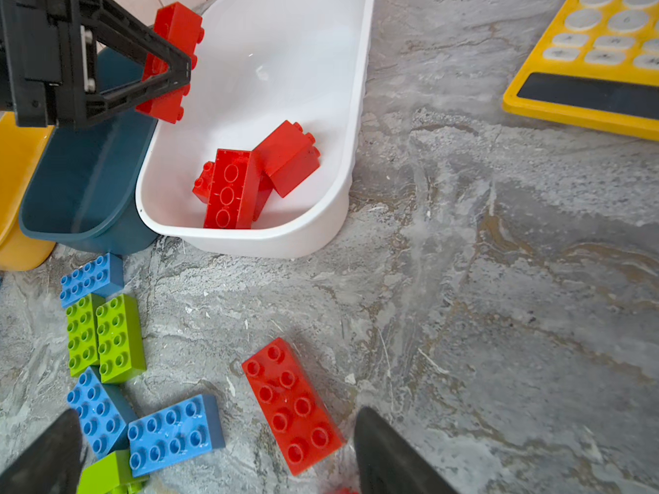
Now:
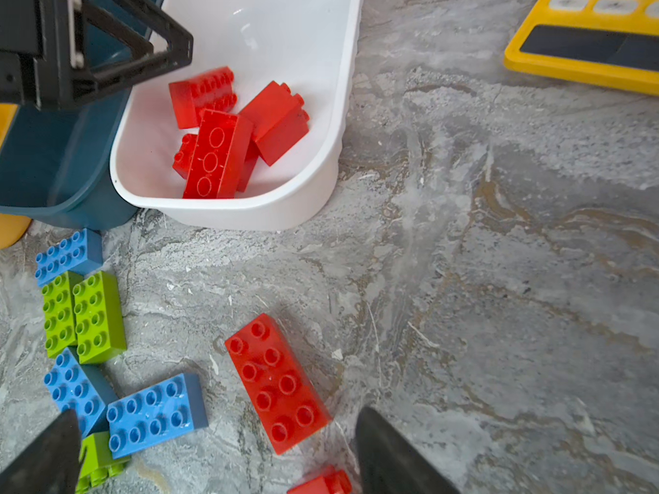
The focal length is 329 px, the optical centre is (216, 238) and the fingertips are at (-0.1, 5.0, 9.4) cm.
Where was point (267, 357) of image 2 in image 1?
[283, 380]
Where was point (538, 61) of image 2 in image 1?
[534, 106]
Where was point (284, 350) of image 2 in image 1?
[299, 374]
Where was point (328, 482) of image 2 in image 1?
out of view
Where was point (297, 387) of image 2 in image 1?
[312, 409]
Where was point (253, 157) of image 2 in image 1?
[267, 189]
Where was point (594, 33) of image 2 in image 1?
[585, 81]
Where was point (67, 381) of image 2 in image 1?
[89, 399]
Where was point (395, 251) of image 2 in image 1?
[405, 280]
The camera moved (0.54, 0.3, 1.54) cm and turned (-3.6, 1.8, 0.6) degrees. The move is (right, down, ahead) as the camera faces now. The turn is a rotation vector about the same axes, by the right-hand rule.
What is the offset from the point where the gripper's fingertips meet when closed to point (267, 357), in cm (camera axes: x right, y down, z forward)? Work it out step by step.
Match in image 1: (283, 380)
Lens distortion: small
Without the rotation = (283, 380) rotated by (3.6, -1.8, -0.6) degrees = (272, 355)
Shift in x = 272 - 267 = 5 px, too small to triangulate
Estimated depth ~ 18.8 cm
Right of the camera ~ 3.0 cm
Down from the camera ~ 6.4 cm
From the fingertips = (right, down, depth) - fingertips = (3.0, 6.4, 18.8) - (-0.1, 5.0, 9.4) = (3.1, 1.4, 9.4) cm
Would the fingertips close on that exact spot? no
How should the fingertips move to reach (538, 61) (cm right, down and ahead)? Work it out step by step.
Match in image 1: (534, 106)
Lens distortion: small, but non-square pixels can throw off triangulation
Estimated depth ~ 17.9 cm
Right of the camera ~ 17.6 cm
Down from the camera ~ -9.1 cm
From the fingertips = (right, down, depth) - fingertips = (17.6, -9.1, 17.9) - (-0.1, 5.0, 9.4) = (17.7, -14.1, 8.5) cm
Would the fingertips close on that exact spot? no
